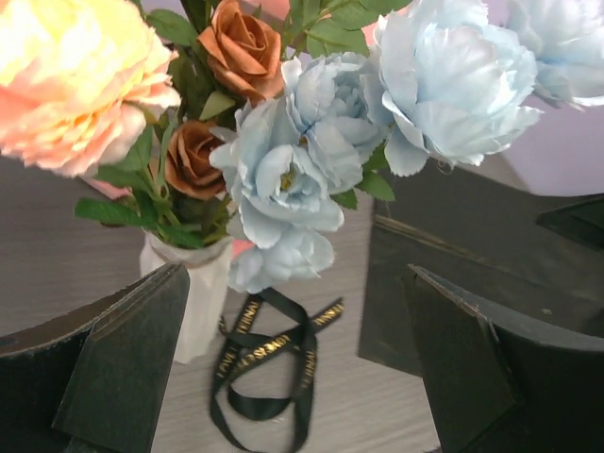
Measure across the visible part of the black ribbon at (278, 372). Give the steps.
Actual size ≈ 12.2 cm
Edge pixels: (216, 364), (314, 378)
Apparent size = √((314 − 216)² + (378 − 364)²) = 99 px
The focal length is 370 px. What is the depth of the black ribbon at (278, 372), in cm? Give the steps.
Distance = focal length × actual size ÷ apparent size = 370 × 12.2 ÷ 99 = 45.6 cm
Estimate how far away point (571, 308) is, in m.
0.69
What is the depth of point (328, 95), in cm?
15.0
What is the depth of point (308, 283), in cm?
55.8
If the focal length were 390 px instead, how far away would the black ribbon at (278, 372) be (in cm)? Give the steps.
Distance = focal length × actual size ÷ apparent size = 390 × 12.2 ÷ 99 = 48.1 cm
